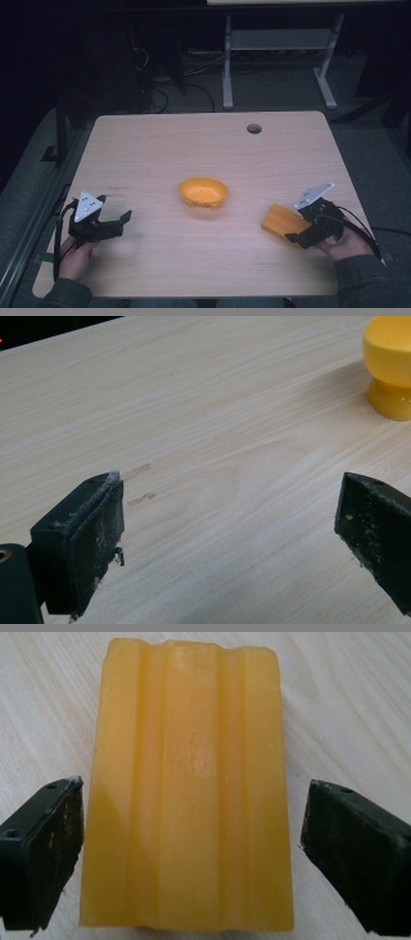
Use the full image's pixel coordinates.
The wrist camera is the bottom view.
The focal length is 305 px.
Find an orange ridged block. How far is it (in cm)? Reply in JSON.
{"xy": [189, 786], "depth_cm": 11.1}
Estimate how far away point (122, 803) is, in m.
0.11
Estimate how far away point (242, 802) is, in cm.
11.0
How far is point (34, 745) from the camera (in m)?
0.14
